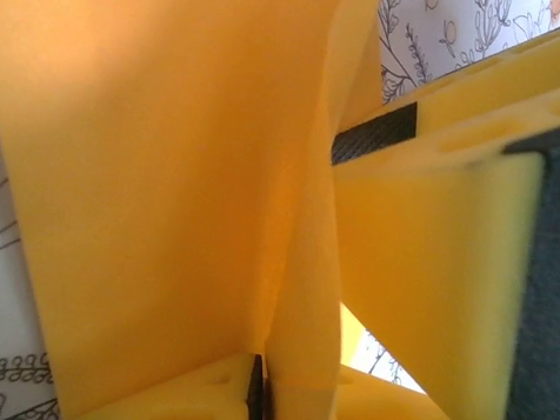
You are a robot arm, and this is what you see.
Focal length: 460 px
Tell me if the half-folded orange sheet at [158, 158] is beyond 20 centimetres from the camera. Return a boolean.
False
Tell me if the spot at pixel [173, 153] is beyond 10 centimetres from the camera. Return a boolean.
False
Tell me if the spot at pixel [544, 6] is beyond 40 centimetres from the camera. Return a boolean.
False
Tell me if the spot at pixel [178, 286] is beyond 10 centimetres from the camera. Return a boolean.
False
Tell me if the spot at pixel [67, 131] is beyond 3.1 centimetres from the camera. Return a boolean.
True
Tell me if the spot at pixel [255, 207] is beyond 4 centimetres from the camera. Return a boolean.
True
